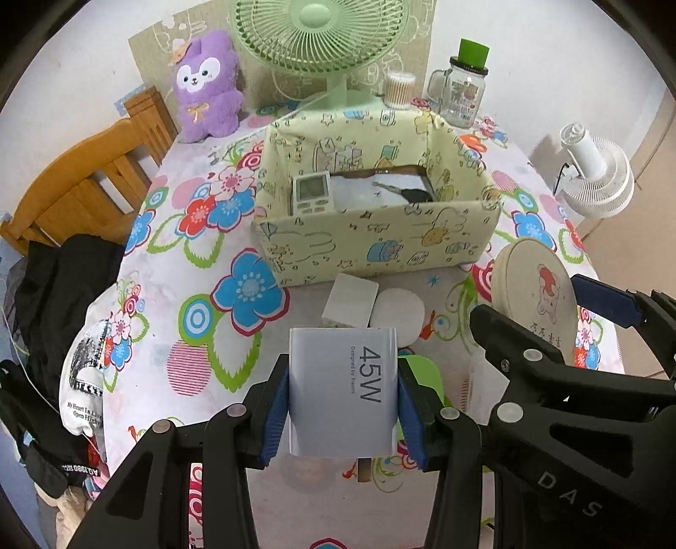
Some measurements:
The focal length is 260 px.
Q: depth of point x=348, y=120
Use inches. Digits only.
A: 9.2
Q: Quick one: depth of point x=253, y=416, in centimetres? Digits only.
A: 7.5
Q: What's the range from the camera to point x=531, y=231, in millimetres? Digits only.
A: 287
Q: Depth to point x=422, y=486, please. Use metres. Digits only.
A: 0.176
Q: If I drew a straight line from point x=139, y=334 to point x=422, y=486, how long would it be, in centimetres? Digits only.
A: 33.9
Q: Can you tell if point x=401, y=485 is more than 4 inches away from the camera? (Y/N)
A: Y.
